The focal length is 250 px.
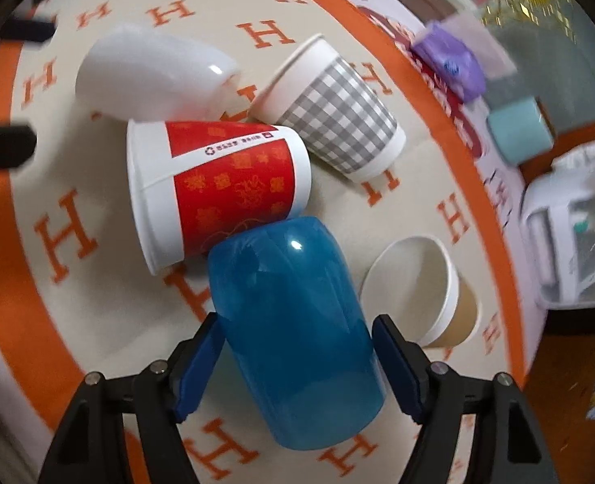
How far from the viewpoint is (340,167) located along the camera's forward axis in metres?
0.15

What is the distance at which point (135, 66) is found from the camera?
83 millimetres

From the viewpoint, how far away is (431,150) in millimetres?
227

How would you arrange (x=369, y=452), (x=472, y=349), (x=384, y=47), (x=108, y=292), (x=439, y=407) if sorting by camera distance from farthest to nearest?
(x=384, y=47), (x=472, y=349), (x=369, y=452), (x=108, y=292), (x=439, y=407)

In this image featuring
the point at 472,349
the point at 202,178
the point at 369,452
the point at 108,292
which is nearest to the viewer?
the point at 202,178

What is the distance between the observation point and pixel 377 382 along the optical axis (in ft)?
0.34

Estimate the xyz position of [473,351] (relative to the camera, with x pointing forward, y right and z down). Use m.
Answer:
(0.217, 0.207, 0.126)

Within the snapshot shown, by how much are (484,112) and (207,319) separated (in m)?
0.57

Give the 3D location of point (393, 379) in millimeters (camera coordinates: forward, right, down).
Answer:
(84, 39, 55)

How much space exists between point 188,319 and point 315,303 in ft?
0.26

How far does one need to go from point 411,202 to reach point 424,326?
120mm

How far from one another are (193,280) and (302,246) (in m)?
0.07

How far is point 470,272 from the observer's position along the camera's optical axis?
22.6 cm

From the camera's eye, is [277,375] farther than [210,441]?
No

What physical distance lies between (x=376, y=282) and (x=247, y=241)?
10.6cm

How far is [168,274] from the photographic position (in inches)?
4.96

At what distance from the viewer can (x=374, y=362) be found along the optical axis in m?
0.11

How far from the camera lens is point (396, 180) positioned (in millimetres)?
198

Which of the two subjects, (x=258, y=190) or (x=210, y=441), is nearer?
(x=258, y=190)

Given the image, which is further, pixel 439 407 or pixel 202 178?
pixel 202 178

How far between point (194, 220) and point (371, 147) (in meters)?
0.10

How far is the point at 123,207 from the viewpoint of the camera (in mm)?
120

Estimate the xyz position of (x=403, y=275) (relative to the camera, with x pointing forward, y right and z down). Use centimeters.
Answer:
(15.5, 7.1, 2.2)
